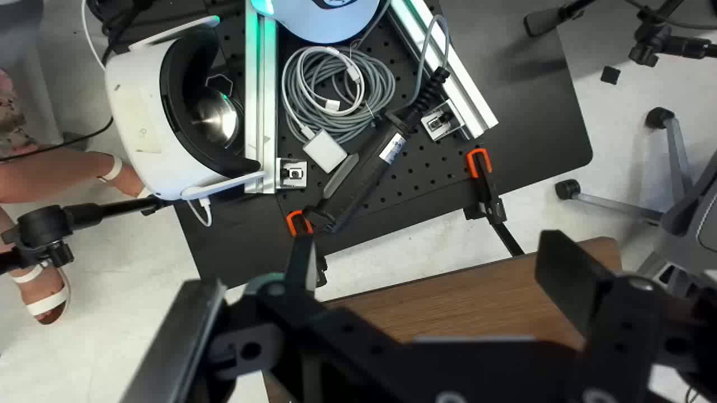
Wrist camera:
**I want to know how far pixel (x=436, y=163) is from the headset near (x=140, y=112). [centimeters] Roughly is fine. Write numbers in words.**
Thirty-eight centimetres

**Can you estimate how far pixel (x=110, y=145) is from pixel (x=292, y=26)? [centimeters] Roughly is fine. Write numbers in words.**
One hundred eleven centimetres

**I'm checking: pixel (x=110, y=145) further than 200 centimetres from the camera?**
No

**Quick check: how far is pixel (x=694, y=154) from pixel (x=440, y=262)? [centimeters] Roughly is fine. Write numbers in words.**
Ninety-seven centimetres

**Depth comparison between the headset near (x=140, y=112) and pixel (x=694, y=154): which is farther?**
Pixel (x=694, y=154)

